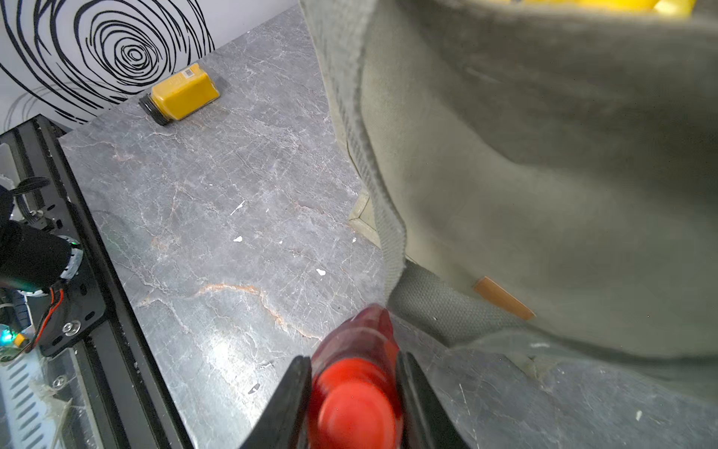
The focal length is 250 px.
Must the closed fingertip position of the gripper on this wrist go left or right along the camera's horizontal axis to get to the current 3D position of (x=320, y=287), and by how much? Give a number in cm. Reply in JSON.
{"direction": "left", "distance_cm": 3.6}

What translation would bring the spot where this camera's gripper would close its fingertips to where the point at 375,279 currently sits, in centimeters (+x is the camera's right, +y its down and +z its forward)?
(2.7, 1.0, 19.5)

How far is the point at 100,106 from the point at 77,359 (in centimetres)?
45.2

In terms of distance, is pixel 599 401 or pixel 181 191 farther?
pixel 181 191

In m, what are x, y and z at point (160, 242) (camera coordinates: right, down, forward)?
(-0.249, 0.023, 0.328)

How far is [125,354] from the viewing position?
0.275 m

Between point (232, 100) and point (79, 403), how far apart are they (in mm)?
413

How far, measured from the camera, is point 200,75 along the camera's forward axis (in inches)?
15.77

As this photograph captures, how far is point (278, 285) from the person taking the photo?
29.4 cm

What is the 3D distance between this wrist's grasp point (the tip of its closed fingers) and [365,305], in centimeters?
18.7

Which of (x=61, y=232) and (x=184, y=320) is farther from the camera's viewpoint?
(x=61, y=232)

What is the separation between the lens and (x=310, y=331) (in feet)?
0.890

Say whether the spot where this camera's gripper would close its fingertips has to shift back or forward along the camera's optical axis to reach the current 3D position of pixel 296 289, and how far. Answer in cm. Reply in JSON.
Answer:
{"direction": "forward", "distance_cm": 19.6}

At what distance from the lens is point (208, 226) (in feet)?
1.093

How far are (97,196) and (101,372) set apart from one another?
0.233m

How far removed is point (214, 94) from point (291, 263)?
32.1 cm

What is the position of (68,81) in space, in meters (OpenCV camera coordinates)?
(-0.498, -0.232, 0.441)

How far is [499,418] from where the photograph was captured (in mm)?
231

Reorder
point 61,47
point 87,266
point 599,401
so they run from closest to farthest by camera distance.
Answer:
1. point 599,401
2. point 87,266
3. point 61,47

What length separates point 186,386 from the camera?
0.844 feet

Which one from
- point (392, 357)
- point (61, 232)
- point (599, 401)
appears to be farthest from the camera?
point (61, 232)

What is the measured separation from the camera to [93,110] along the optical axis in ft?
1.593

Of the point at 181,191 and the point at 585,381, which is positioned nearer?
the point at 585,381

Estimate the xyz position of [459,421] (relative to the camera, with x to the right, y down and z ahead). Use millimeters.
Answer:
(100, 171, 232)

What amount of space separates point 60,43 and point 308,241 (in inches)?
20.59

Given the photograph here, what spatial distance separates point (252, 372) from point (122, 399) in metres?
0.135

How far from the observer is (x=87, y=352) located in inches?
10.87
